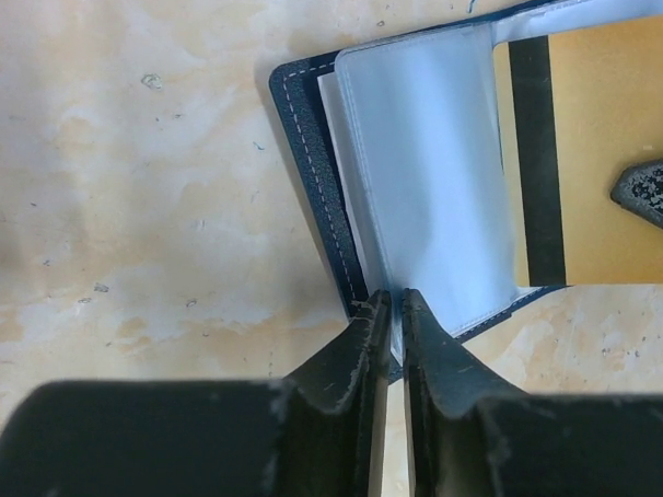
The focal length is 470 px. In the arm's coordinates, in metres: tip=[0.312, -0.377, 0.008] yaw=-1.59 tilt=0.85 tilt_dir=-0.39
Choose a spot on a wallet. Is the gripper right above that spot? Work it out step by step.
Wallet: pixel (386, 105)
Going straight down, the gripper lands at: (392, 300)
Error right in the picture ≈ -0.006 m
Error up in the picture ≈ 0.057 m
Picture right, in the arm's axes = (cos(yaw), sin(yaw)) = (cos(-1.59), sin(-1.59)) = (-0.019, -1.000)
Picture up, in the arm's axes = (-sin(yaw), cos(yaw)) = (1.000, -0.019)
Move = error right × picture right + error up × picture up = -0.006 × (-0.019, -1.000) + 0.057 × (1.000, -0.019) = (0.057, 0.005) m
Goal = tip + move = (0.312, -0.377) + (0.057, 0.005) = (0.369, -0.372) m
Length of the move = √(0.057² + 0.005²) = 0.057 m
Lined up (within 0.02 m)? 0.057 ≥ 0.02, so no
